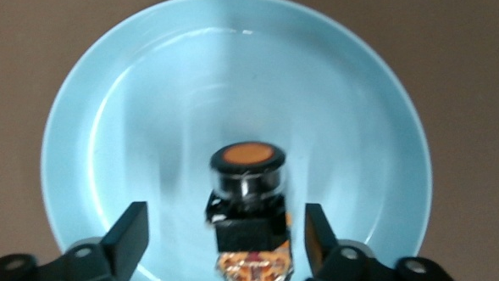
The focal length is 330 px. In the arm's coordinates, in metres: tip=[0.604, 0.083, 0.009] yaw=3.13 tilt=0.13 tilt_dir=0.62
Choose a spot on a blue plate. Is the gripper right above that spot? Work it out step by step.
Blue plate: pixel (205, 72)
Where the gripper would land: (226, 226)
Gap right in the image ≈ -0.009 m
Gap up in the image ≈ 0.076 m
Image right, in the arm's axes = (cos(yaw), sin(yaw)) = (cos(3.13), sin(3.13)) = (-1.000, 0.012)
Image up, in the arm's axes = (-sin(yaw), cos(yaw)) = (-0.012, -1.000)
Move = gap right * image right + gap up * image up = -0.009 * (-1.000, 0.012) + 0.076 * (-0.012, -1.000) = (0.008, -0.076) m
New position = tip + move = (0.604, 0.083) + (0.008, -0.076) = (0.612, 0.007) m
Length of the move = sqrt(0.008^2 + (-0.076)^2) = 0.076 m
Lined up (within 0.02 m)? 0.076 >= 0.02, so no
